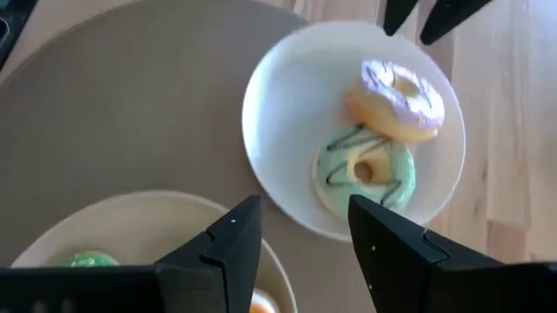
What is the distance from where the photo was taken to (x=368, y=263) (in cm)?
8.8

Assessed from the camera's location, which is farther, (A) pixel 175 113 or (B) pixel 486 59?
(B) pixel 486 59

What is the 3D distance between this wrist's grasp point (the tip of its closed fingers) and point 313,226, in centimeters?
11.0

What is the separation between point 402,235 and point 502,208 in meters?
0.258

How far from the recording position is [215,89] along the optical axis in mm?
250

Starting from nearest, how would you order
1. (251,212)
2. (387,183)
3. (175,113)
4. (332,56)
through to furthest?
(251,212) < (387,183) < (175,113) < (332,56)

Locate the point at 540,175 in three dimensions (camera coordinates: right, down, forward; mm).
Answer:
(250, 18, 272)

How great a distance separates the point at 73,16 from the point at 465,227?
1.315ft

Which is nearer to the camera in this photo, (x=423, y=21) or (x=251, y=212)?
(x=251, y=212)

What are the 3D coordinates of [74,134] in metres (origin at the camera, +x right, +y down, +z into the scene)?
(-0.171, -0.019, 0.228)

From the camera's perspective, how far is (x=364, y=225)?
0.294 ft

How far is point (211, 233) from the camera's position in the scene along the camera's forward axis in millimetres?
72

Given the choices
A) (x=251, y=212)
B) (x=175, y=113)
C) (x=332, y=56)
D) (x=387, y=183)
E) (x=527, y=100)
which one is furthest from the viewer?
(x=527, y=100)

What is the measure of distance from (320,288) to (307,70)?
7.46 inches

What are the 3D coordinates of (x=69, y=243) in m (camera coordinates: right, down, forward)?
(-0.150, 0.060, 0.194)

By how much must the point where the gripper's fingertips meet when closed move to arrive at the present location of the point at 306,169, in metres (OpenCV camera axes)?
(0.009, -0.007, 0.132)

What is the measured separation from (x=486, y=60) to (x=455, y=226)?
0.182 m

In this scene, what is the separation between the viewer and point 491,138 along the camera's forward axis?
0.275 metres

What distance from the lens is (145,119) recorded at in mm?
237

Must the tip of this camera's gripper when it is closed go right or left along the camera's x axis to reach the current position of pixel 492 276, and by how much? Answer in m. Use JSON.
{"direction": "right", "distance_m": 0.022}

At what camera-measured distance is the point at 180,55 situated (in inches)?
10.01

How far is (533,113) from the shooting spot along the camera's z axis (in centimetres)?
28.8

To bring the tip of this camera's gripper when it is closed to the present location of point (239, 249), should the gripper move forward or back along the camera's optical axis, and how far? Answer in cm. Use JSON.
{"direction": "back", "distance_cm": 3.9}

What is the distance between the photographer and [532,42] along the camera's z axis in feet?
1.014

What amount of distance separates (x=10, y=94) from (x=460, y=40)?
425 millimetres

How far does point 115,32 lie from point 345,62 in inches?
8.34
